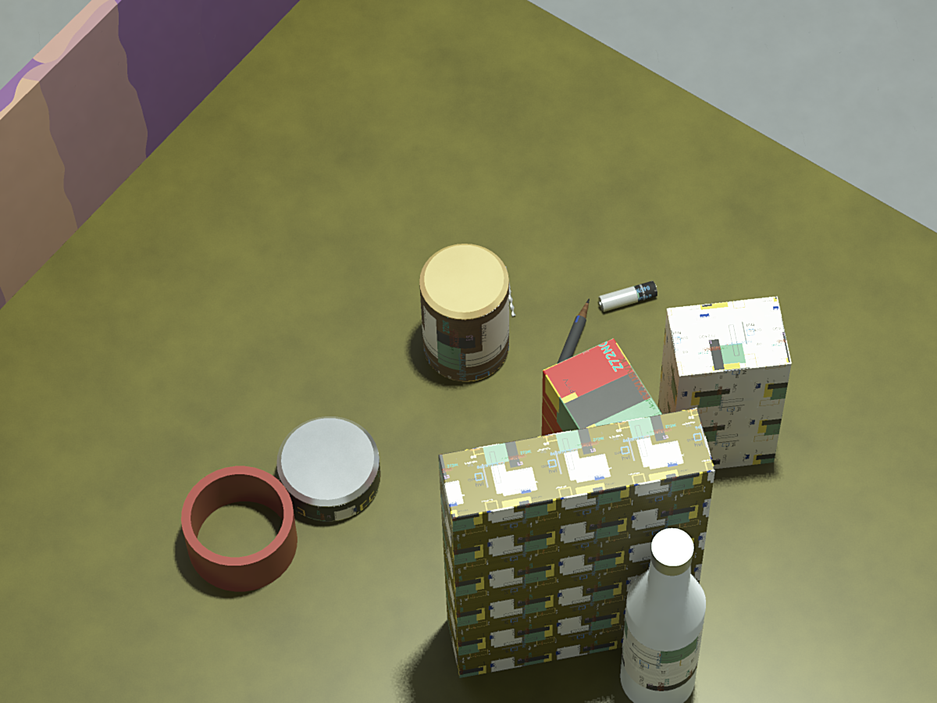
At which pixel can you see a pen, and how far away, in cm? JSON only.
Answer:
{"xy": [575, 333], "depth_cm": 223.8}

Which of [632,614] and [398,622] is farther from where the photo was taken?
[398,622]

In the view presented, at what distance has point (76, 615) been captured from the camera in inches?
83.43

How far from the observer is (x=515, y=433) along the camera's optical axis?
2200mm

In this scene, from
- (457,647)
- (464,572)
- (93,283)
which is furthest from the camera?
(93,283)

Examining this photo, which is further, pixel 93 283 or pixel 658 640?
pixel 93 283

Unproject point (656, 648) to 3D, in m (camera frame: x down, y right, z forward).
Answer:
(0.225, 0.142, 1.968)

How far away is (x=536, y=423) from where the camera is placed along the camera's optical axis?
2204mm

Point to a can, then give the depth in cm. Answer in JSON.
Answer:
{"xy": [464, 312], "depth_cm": 213.3}

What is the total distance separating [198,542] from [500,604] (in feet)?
0.888

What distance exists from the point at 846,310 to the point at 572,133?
30.1cm

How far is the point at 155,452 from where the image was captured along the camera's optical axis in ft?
7.205

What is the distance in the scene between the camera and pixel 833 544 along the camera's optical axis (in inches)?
84.30

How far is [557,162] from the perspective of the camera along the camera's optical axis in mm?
2343

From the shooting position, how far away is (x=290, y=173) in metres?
2.342

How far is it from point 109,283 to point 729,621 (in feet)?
2.040

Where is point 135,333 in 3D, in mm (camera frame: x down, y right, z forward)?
(-16, -289, 2257)

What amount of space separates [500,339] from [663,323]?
0.156 m

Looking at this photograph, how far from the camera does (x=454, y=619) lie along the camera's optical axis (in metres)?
2.026
